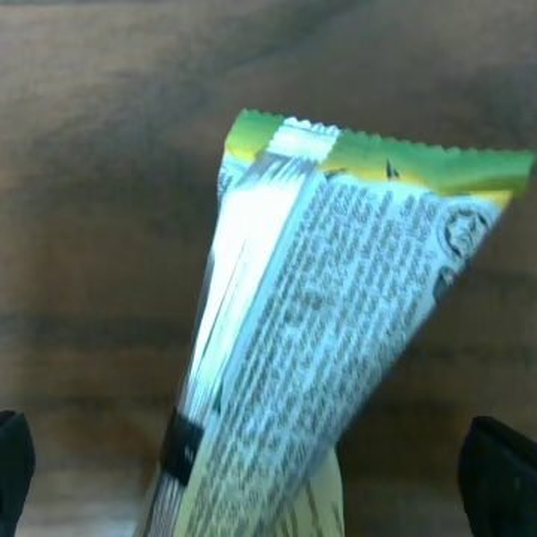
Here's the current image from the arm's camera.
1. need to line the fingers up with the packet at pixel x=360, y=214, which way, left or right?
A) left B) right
B) right
